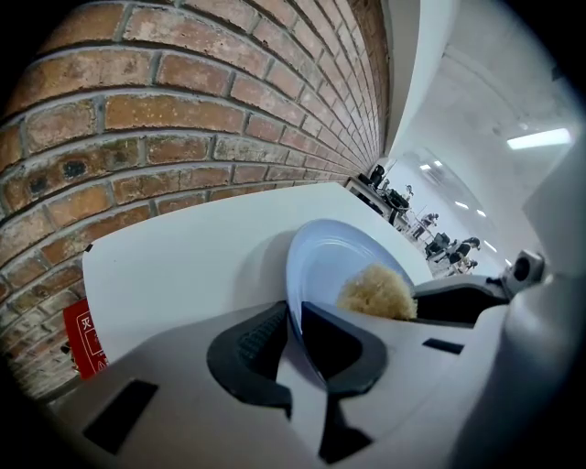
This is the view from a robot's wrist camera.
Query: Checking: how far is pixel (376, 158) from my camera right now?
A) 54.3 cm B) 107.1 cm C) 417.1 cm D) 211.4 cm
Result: D)
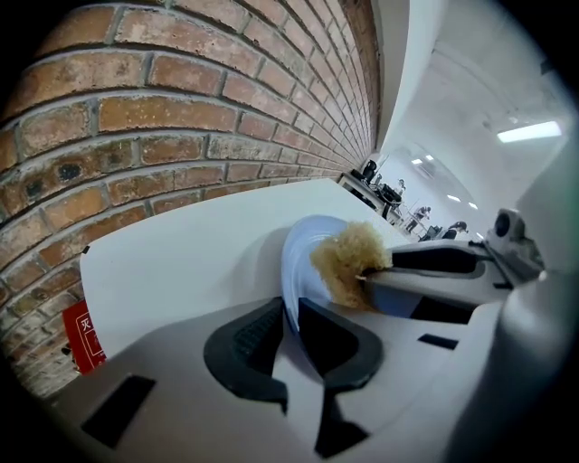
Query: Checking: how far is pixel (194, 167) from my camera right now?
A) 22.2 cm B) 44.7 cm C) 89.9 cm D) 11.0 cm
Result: A)
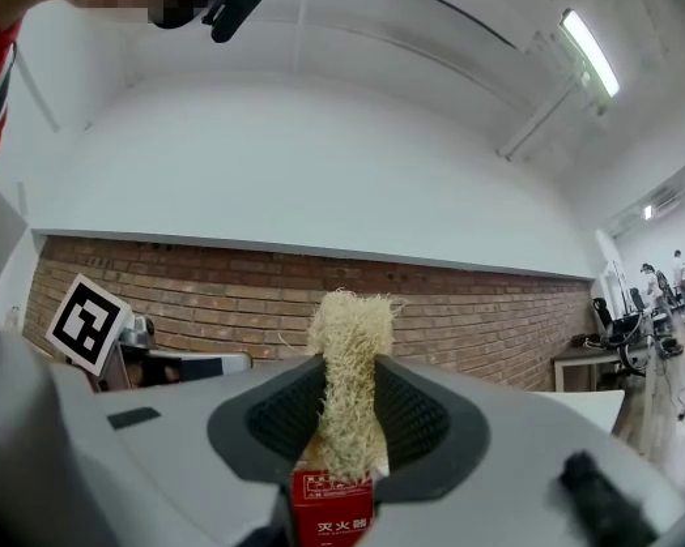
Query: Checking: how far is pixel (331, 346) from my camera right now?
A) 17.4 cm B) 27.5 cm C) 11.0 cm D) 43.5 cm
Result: C)
